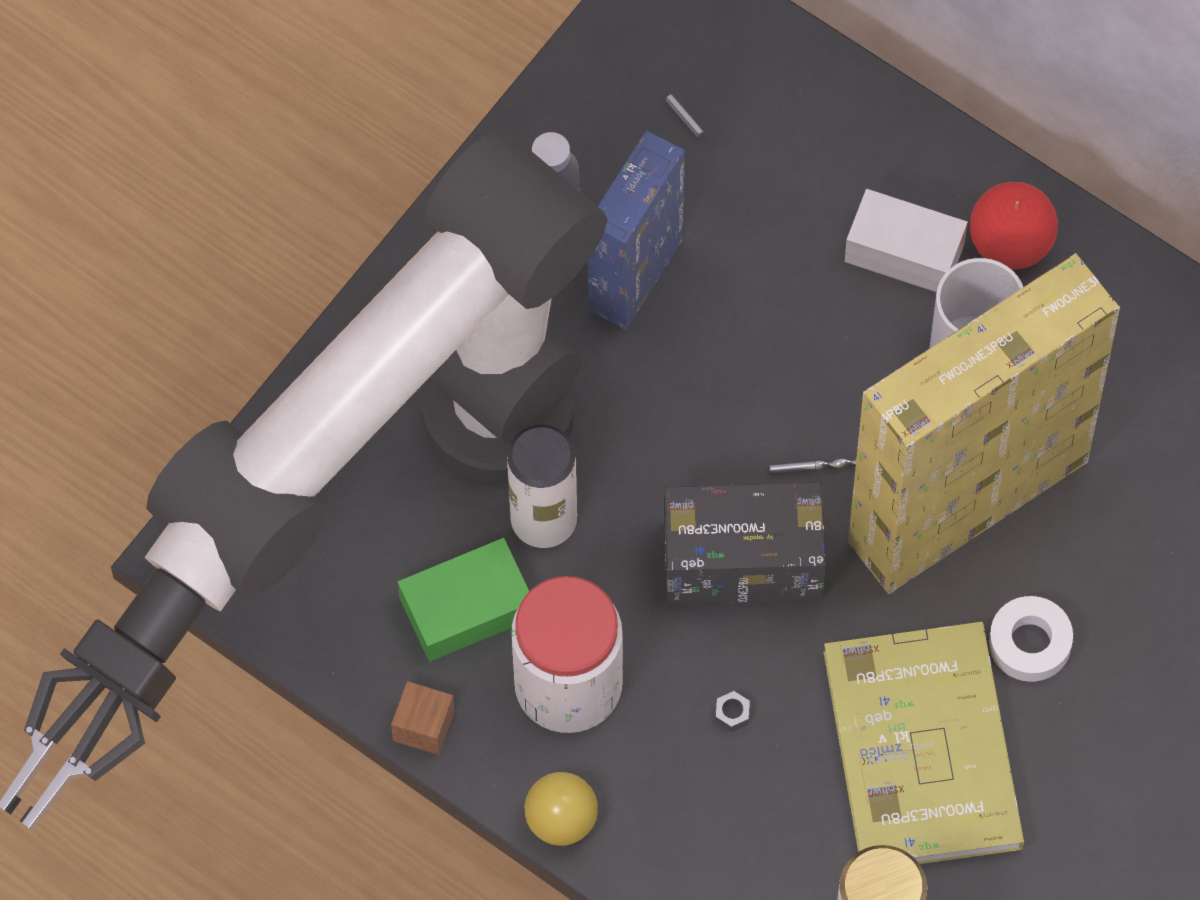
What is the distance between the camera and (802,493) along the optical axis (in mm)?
4057

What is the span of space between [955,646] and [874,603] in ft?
0.257

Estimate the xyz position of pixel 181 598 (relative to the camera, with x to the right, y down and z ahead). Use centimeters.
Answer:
(-31.6, 11.2, 390.9)

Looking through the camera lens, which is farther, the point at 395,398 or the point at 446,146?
the point at 446,146

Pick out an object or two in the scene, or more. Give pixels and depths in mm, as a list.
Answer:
- can (542, 486): 4001 mm
- box (637, 229): 4057 mm

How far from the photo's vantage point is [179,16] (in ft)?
16.762

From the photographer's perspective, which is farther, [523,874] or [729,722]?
[523,874]

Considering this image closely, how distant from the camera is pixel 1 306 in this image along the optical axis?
16.362 feet

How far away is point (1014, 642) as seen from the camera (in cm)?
408.8

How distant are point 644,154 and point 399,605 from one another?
406mm

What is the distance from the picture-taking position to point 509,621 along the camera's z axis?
4081 mm

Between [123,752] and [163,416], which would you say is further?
[163,416]

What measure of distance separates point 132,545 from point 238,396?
2.738 feet

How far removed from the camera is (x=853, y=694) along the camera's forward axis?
4051mm

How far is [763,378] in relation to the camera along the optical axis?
4178 millimetres

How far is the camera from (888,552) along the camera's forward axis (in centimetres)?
403.4

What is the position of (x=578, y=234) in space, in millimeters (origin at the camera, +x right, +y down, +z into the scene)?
(-16, -160, 3852)

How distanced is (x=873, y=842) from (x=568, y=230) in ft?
1.807
